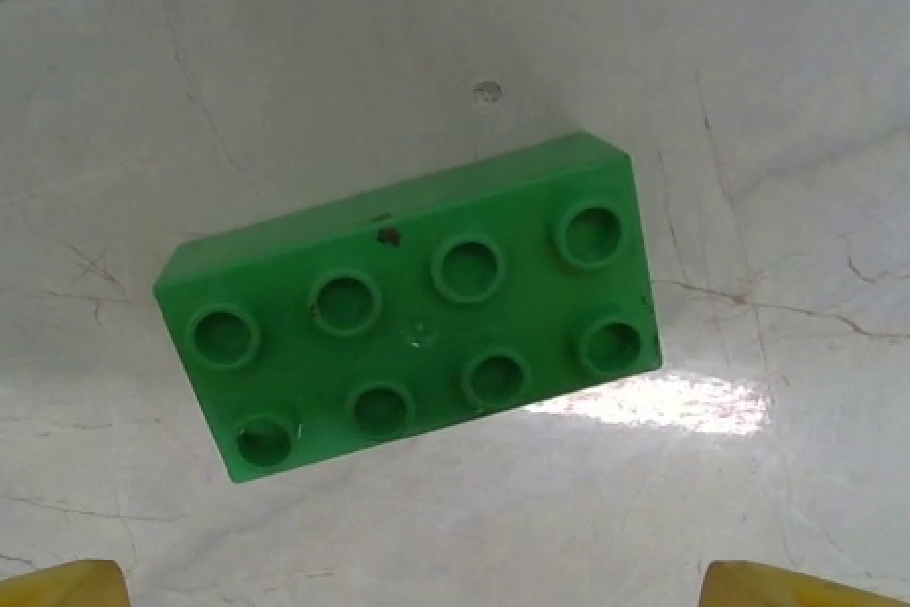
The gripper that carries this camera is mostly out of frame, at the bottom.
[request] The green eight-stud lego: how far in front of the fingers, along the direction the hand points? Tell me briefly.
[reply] 2.3cm forward.
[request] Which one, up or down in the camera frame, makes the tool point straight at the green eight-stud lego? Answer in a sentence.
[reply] Move up in the image.
